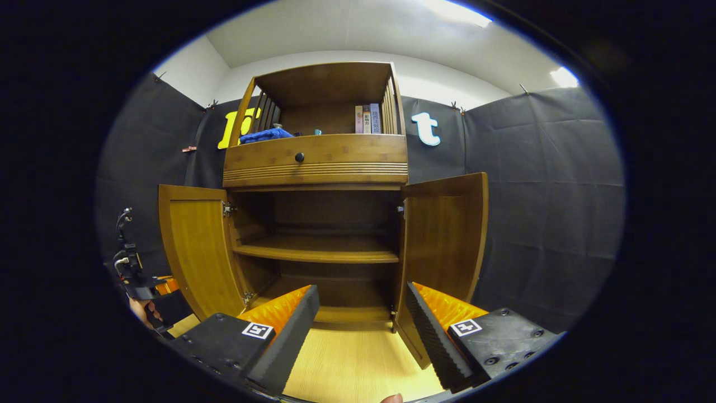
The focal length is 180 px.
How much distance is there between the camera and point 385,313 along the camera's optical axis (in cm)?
54.1

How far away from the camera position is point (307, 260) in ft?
1.495

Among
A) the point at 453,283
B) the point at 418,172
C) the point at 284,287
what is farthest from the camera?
the point at 418,172

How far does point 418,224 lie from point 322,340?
56.9 centimetres

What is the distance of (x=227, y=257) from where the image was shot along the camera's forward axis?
406 mm

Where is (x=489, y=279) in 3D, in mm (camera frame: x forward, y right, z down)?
(777, 777, 500)

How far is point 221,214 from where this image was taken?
0.401 metres

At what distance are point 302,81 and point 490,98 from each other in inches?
69.73

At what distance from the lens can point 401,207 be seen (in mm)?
450

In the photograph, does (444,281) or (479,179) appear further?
(444,281)

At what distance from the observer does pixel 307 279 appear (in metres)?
0.796

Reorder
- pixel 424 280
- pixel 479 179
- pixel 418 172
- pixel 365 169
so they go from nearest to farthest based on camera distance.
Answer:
pixel 479 179 → pixel 424 280 → pixel 365 169 → pixel 418 172

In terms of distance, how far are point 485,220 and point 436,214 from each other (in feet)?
0.388

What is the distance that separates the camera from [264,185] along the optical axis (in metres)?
0.438

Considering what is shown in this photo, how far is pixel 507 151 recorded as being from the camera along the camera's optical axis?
0.730 m

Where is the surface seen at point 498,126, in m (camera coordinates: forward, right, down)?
(0.761, 0.874, -0.561)

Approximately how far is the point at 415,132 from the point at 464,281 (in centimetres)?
106.1

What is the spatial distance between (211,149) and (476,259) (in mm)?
1292

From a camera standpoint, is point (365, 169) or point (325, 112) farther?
point (325, 112)

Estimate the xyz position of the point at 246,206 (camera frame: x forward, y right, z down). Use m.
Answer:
(0.550, -0.400, 0.004)

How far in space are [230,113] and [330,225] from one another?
1047mm

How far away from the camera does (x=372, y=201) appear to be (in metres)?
0.842
